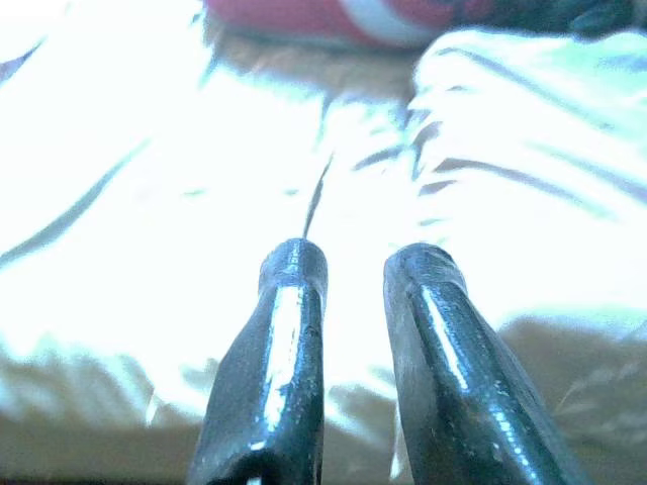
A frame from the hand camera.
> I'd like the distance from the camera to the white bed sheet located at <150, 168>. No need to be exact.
Its depth is about 55 centimeters.
